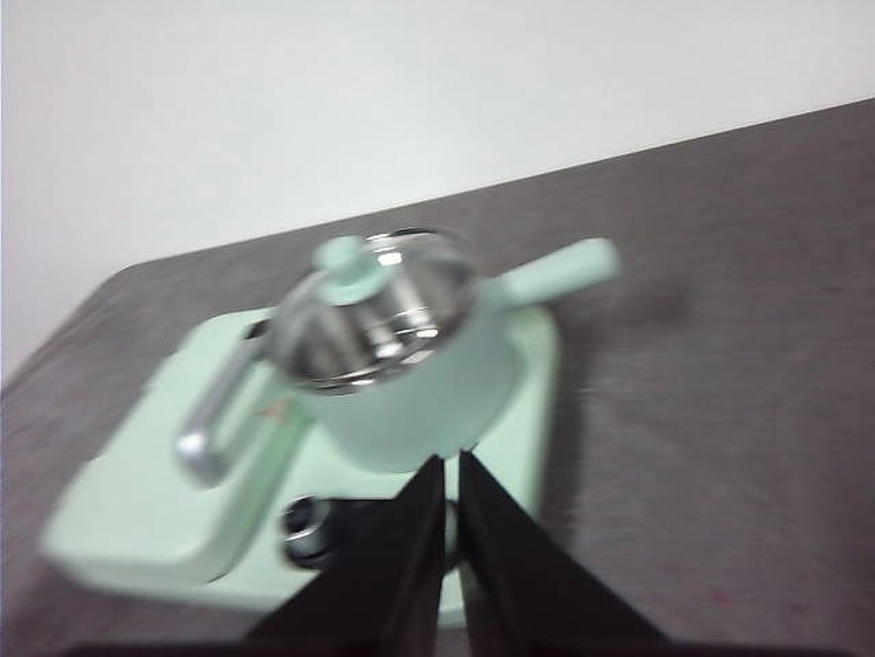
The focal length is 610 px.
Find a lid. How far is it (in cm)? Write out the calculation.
Position in the image: (384, 297)
Edges: (266, 347), (471, 263)
Size in the image = √((471 - 266)² + (347 - 263)²) = 222 px
Actual size ≈ 14.8 cm
Distance = focal length · actual size / size in the image = 610 · 14.8 / 222 = 40.7 cm
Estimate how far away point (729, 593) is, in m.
0.33
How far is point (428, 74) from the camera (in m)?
0.72
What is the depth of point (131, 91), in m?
0.83
